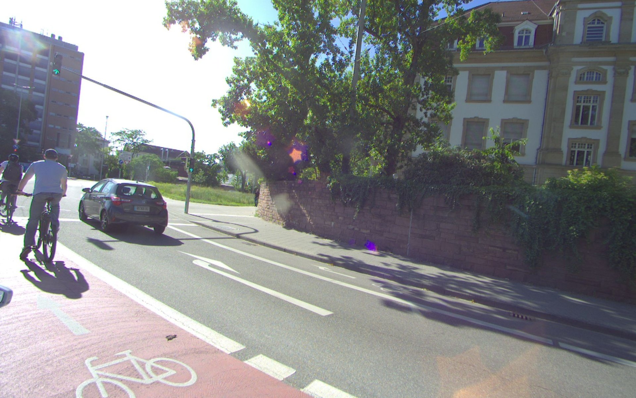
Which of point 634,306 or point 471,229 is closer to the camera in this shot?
point 634,306

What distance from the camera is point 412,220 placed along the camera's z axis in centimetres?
1115

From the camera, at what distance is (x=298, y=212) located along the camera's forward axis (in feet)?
53.3

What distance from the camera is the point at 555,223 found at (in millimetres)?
8546

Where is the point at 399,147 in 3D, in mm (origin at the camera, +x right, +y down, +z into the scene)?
(4216, -3047, 17248)

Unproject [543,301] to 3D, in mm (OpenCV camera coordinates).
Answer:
(4986, 1999, 7293)

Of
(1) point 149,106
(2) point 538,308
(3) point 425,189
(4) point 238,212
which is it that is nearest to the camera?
(2) point 538,308

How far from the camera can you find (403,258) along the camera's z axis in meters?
11.0

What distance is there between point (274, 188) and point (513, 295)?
14355 millimetres

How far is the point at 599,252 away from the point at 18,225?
1507 cm

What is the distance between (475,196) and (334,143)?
6335 millimetres

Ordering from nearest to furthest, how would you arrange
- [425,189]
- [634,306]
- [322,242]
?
[634,306]
[425,189]
[322,242]

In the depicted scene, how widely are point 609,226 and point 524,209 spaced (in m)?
1.83

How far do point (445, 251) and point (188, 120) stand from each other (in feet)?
50.3

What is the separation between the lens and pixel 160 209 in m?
9.99

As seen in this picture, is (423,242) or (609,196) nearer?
(609,196)

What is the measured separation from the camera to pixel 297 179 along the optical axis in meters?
19.8

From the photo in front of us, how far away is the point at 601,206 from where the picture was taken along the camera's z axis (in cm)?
805

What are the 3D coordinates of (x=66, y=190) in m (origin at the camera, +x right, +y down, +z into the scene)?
(-4.80, -0.32, 6.21)

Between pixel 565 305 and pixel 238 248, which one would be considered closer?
pixel 565 305

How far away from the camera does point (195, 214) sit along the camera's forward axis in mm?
19730

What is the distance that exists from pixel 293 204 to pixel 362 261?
25.7 feet

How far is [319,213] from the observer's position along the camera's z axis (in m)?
14.7
